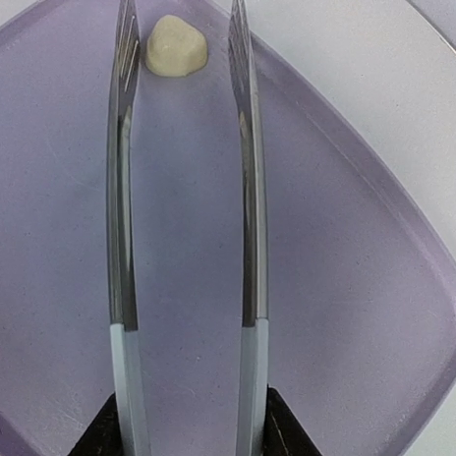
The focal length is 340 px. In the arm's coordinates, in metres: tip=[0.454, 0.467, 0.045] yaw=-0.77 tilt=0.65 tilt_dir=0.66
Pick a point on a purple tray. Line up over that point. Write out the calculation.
Purple tray: at (358, 295)
Where the gripper would land: (181, 378)
Error right in the image ≈ 0.083 m
Error up in the image ≈ 0.032 m
Image right, in the arm's axes = (cos(yaw), sin(yaw)) = (cos(-0.77), sin(-0.77)) = (0.718, -0.696)
Image up, in the arm's axes = (-sin(yaw), cos(yaw)) = (0.696, 0.718)
Move = error right · image right + error up · image up = 0.083 · (0.718, -0.696) + 0.032 · (0.696, 0.718) = (0.082, -0.035) m
New position = tip + move = (0.454, 0.467) + (0.082, -0.035) = (0.536, 0.432) m
Length of the move = √(0.082² + (-0.035)²) = 0.089 m
Already lined up (within 0.02 m)? 0.089 ≥ 0.02, so no
